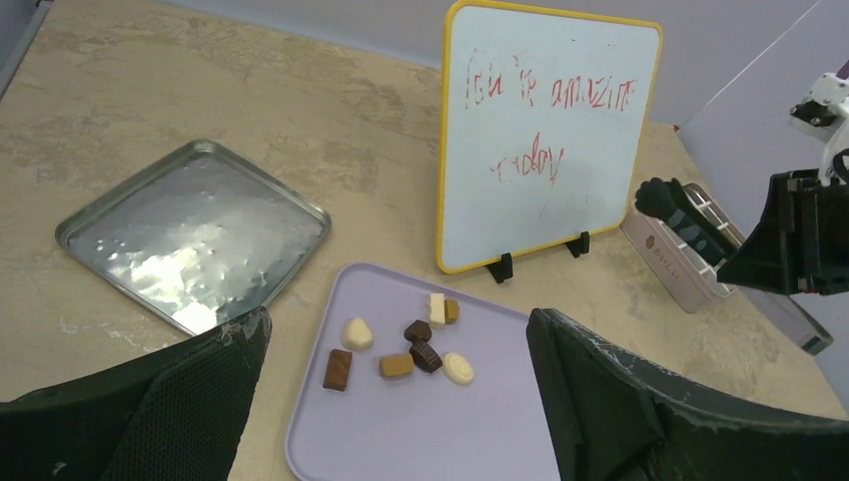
To come at the brown bar seen at column 340, row 358 from its side facing the gripper, should you approach it from its right or left, in the camera's view?
Right.

Suppose a camera move to centre the tray seen at column 201, row 234 is too small. Which side of centre will the tray seen at column 201, row 234 still be on, right or left?
Left.

Were the brown bar seen at column 340, row 358 moved across to the gripper's other side, would it appear left of the gripper in the image?
No.

Going by the picture, should the tray seen at column 201, row 234 be shifted right or left to make it more off-centre?
Left.

